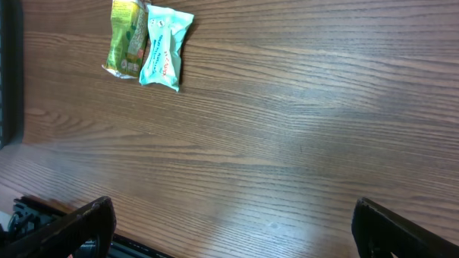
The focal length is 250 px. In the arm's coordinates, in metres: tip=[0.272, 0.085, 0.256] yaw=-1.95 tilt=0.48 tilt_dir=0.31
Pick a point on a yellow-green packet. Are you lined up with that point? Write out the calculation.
Yellow-green packet: pixel (129, 7)
Going straight down, the gripper lands at: (293, 134)
Error right in the image ≈ -0.235 m
Error up in the image ≈ 0.185 m
Image right, in the arm's axes = (cos(yaw), sin(yaw)) = (cos(-1.95), sin(-1.95)) = (-0.370, -0.929)
Image up, in the arm's axes = (-sin(yaw), cos(yaw)) = (0.929, -0.370)
Move = error right × image right + error up × image up = -0.235 × (-0.370, -0.929) + 0.185 × (0.929, -0.370) = (0.259, 0.150) m
Goal = tip + move = (0.272, 0.085) + (0.259, 0.150) = (0.531, 0.235) m
Distance to move = √(0.259² + 0.150²) = 0.299 m
Lined up (within 0.02 m)? 0.299 ≥ 0.02, so no
